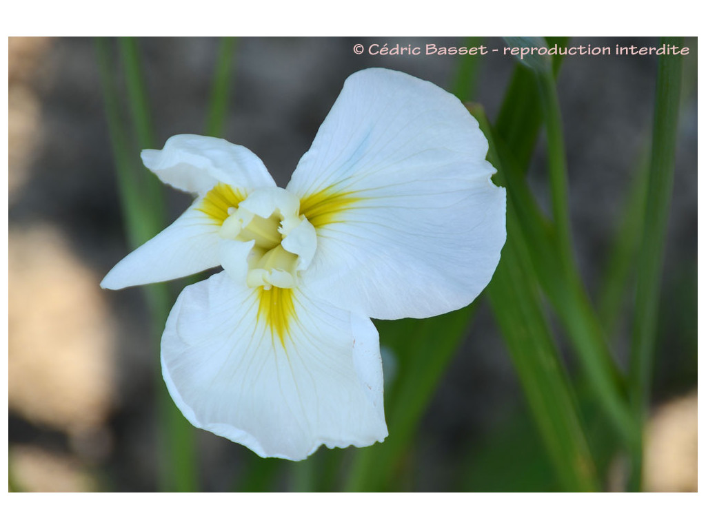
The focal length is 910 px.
A grasp on the white petal @ <399, 200> requires a jaw opening of about 7 centimeters.
The range from the camera to the lower white petal @ <274, 368> is 27 centimeters.
Width-wise, the white iris flower comes in at 12 centimeters.
Measured from the camera, the white iris flower is 27 centimeters away.
